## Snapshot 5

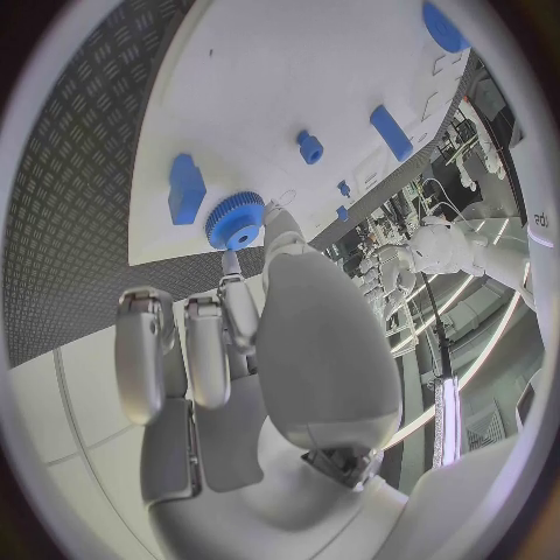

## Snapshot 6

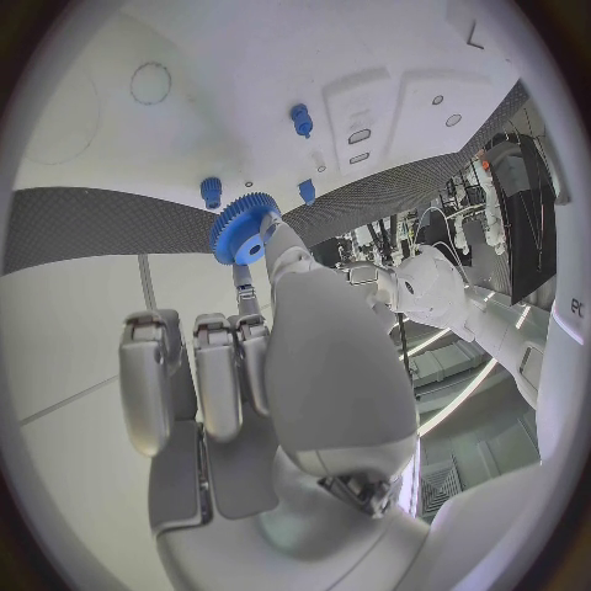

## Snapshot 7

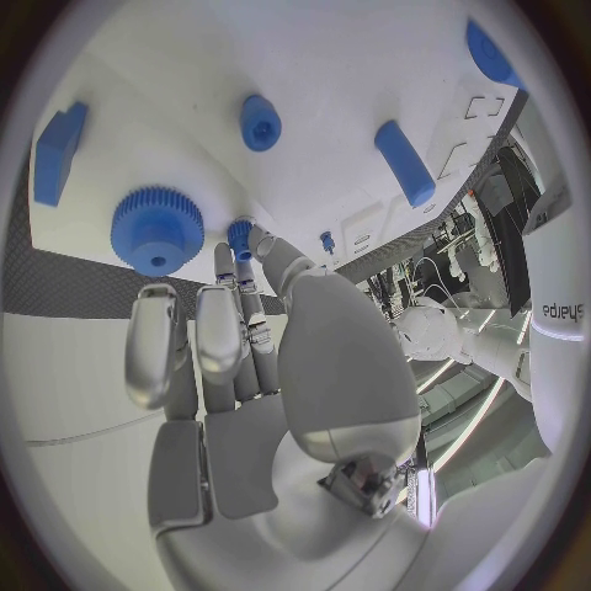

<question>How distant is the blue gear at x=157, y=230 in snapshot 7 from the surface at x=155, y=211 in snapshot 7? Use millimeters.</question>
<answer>approximately 8 mm</answer>
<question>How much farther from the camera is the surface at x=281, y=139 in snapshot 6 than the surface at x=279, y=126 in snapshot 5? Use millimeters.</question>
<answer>49 mm</answer>
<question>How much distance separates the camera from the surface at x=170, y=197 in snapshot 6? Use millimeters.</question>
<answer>approximately 139 mm</answer>
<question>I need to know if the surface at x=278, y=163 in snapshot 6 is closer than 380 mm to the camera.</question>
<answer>yes</answer>
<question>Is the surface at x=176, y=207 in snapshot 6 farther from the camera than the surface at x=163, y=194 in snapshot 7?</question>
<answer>yes</answer>
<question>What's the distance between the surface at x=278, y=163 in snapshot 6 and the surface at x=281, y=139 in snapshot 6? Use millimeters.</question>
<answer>approximately 32 mm</answer>
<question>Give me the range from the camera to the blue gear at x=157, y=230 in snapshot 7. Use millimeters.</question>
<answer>approximately 68 mm</answer>
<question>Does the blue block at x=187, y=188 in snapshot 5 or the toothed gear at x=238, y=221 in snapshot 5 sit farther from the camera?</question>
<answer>the toothed gear</answer>
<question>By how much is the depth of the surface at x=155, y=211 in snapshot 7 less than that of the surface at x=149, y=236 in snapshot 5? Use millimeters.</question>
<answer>37 mm</answer>
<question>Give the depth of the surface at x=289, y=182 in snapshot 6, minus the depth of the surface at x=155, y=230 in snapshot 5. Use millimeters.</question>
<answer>102 mm</answer>
